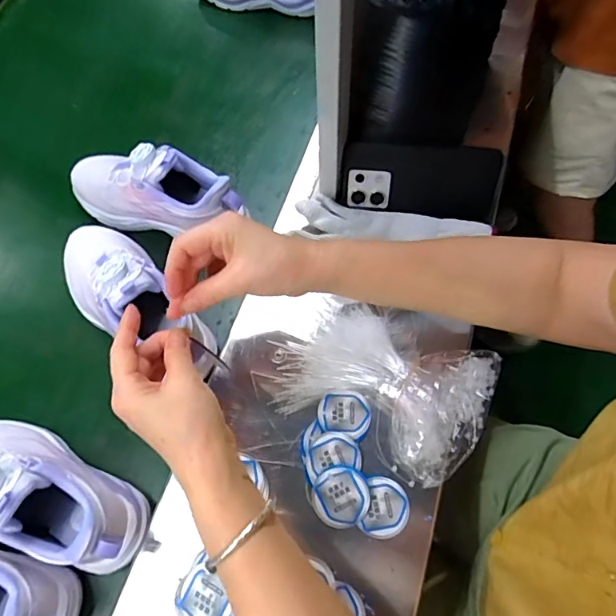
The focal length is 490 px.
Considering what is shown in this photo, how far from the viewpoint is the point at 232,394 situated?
477 millimetres

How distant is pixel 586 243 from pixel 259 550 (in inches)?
13.07

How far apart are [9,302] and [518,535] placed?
570 mm

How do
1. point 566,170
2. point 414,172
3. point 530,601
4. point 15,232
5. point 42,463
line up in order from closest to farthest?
point 530,601 → point 42,463 → point 414,172 → point 15,232 → point 566,170

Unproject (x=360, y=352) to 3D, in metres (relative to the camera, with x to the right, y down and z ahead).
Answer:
(0.050, 0.042, 0.464)

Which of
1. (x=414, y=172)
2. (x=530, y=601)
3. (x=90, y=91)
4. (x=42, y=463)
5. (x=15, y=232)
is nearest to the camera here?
(x=530, y=601)

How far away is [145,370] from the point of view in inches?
15.02

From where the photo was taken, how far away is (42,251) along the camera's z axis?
22.92 inches

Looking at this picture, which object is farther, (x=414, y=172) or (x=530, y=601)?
(x=414, y=172)

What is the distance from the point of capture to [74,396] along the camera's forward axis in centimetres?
50.0

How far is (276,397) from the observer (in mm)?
471

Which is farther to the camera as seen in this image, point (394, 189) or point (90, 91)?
point (90, 91)

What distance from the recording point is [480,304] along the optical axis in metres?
0.392

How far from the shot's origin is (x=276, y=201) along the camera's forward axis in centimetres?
60.7

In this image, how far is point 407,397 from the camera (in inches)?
17.42

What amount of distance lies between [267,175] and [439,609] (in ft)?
1.751

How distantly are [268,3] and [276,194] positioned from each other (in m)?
0.353

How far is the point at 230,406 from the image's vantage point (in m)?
0.473

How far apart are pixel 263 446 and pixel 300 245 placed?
7.62 inches

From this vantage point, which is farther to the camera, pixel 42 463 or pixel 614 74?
pixel 614 74

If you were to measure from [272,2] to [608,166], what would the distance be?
60.0cm

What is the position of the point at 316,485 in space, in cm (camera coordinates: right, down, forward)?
(0.7, 15.4, 42.4)

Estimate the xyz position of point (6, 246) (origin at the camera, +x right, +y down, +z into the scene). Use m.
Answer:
(-0.366, -0.074, 0.593)
